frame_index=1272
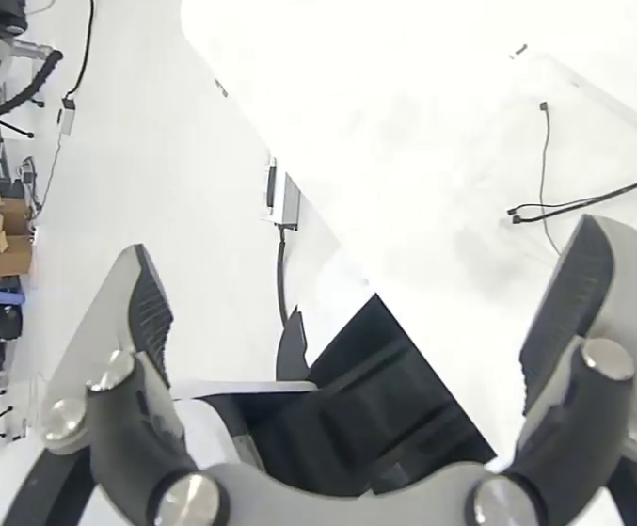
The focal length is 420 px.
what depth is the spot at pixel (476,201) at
About 0.281 m
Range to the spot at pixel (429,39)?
About 0.292 m
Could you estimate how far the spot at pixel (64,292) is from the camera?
About 3.542 m
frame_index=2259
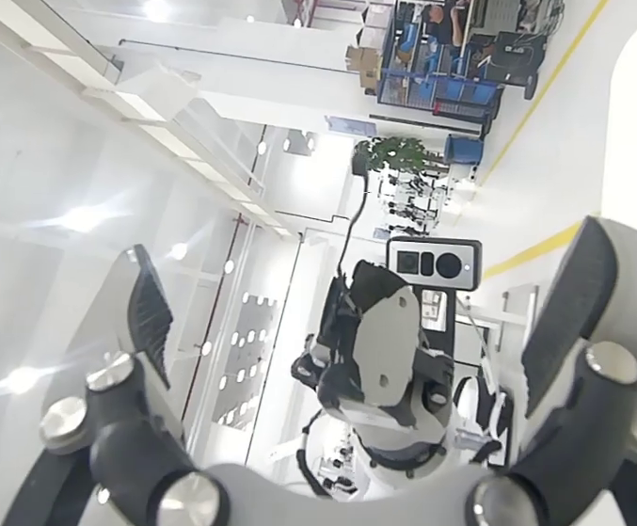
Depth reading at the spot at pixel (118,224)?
About 5.548 m
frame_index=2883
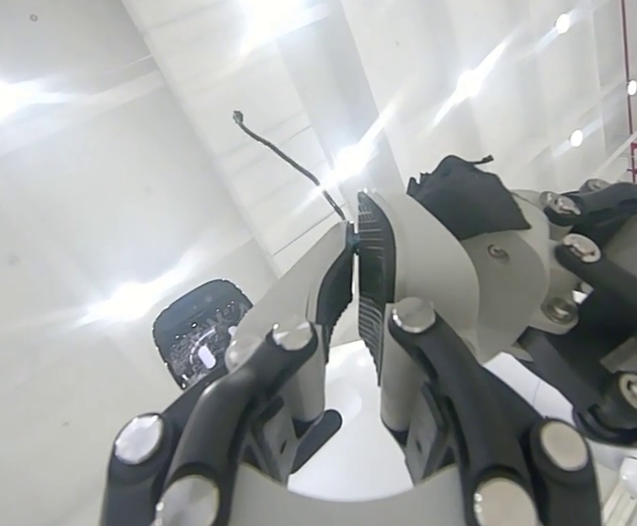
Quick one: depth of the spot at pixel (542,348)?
About 0.129 m
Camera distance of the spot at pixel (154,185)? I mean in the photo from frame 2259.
About 6.062 m
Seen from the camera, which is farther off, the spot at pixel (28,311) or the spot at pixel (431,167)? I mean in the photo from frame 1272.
The spot at pixel (28,311)
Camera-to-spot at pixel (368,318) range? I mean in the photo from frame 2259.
About 0.240 m
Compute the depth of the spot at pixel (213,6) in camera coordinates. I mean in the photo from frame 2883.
About 2.199 m
